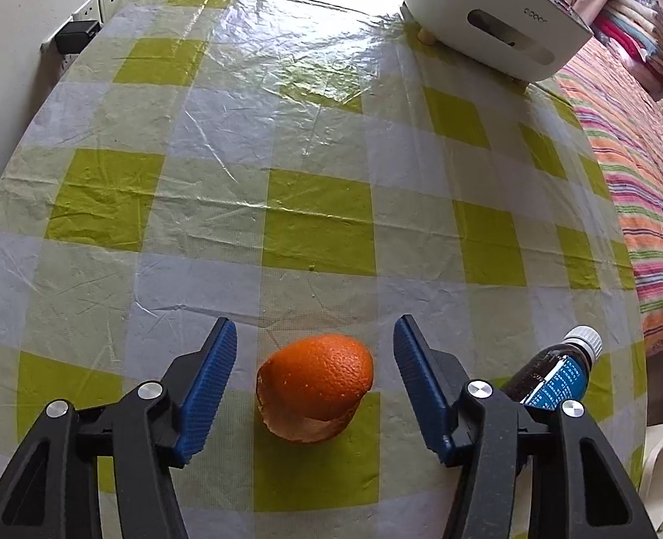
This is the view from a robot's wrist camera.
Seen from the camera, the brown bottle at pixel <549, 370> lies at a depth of 14 centimetres.
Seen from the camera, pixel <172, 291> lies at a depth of 14 centimetres.
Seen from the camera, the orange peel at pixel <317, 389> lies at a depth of 11 centimetres.
